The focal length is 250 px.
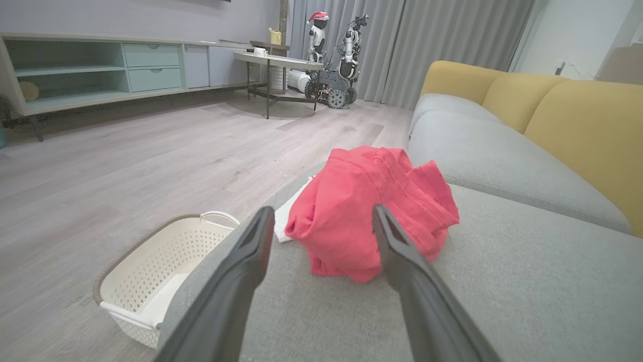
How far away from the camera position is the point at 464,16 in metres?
2.910

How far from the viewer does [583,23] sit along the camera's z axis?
5.241 feet

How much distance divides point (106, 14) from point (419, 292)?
2363 mm

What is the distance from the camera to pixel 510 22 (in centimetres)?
277.4

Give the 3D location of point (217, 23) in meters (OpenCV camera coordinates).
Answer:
(-1.024, -1.655, 2.352)

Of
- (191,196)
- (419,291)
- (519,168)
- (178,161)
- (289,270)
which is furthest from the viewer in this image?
(178,161)

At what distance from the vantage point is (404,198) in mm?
261

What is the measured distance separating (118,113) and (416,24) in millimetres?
3437

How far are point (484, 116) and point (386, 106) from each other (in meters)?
2.045

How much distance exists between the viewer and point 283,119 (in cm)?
211.9

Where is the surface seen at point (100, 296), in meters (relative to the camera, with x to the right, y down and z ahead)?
(-0.402, 0.190, 0.427)

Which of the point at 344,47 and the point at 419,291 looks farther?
the point at 344,47

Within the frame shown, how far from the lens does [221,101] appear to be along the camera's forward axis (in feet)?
7.753

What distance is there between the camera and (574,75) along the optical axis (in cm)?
158.9

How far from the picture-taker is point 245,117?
202.9 cm

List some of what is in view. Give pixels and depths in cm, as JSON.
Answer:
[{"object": "wood floor", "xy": [126, 151], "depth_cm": 122.3}]

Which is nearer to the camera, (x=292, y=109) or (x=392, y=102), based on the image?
(x=292, y=109)

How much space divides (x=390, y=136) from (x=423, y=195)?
2.071 meters
